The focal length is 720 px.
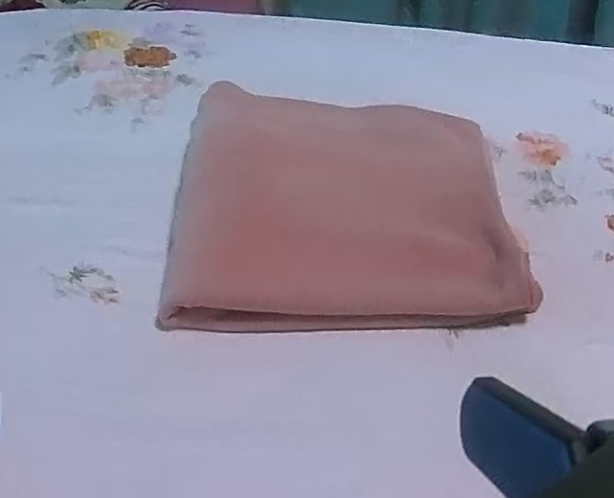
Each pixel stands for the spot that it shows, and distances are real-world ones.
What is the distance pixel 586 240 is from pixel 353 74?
0.33 m

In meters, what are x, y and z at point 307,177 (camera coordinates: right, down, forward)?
(0.000, -0.057, 0.574)

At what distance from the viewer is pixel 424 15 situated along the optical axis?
1.62m

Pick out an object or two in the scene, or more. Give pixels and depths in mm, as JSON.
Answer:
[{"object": "pink garment", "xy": [339, 215], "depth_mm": 533}, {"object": "flowered pink bedsheet", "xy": [20, 234], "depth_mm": 504}]

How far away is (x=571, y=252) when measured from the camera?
1.682ft

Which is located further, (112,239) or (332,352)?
(112,239)

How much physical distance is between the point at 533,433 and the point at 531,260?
411 mm

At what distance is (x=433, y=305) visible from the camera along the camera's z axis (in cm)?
46.0

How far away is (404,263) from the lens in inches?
19.41

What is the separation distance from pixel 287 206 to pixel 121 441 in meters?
0.23

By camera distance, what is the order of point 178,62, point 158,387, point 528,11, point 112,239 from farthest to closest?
point 528,11 > point 178,62 > point 112,239 > point 158,387

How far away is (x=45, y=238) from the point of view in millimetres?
501

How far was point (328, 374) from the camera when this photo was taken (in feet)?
1.36

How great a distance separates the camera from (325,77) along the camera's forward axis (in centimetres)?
73.6

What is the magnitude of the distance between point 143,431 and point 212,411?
0.132ft

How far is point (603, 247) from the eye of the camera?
0.52m

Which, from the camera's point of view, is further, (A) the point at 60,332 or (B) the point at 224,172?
(B) the point at 224,172

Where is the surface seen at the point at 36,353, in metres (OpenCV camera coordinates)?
(-0.164, 0.066, 0.412)
